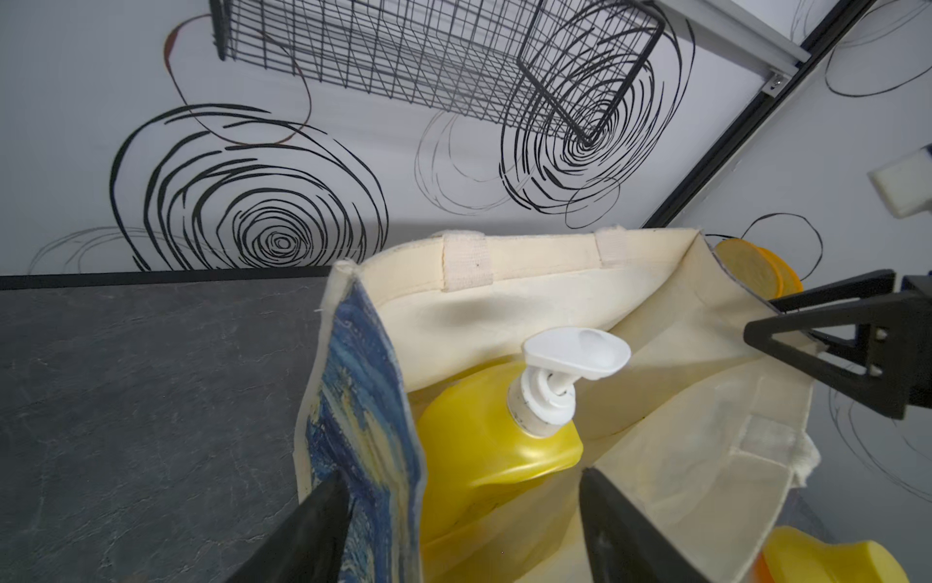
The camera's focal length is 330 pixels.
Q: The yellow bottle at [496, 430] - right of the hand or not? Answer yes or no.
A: Yes
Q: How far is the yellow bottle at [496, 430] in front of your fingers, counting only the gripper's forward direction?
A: 75 millimeters
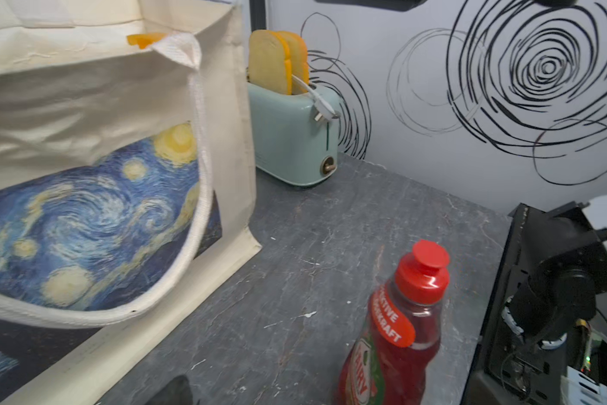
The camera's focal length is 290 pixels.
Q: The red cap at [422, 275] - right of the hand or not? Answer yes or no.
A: Yes
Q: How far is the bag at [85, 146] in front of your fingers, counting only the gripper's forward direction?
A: 150 millimeters
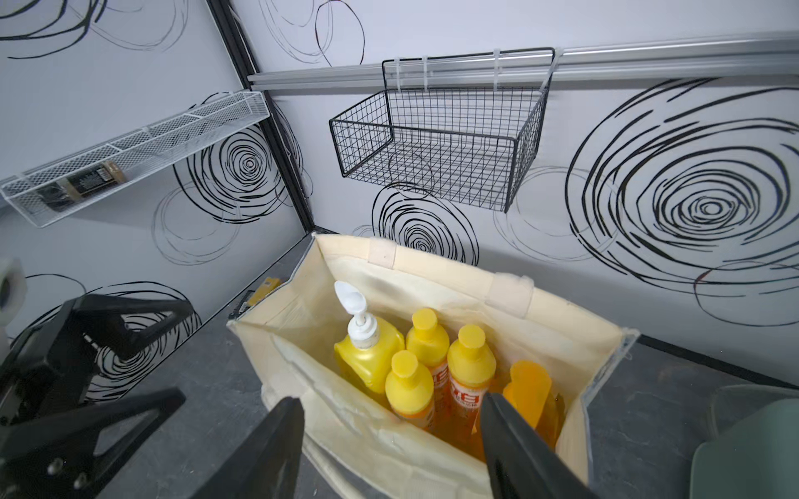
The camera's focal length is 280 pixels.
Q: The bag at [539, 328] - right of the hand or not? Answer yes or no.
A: Yes
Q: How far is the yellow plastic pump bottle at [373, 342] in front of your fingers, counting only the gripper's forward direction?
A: 178 millimeters
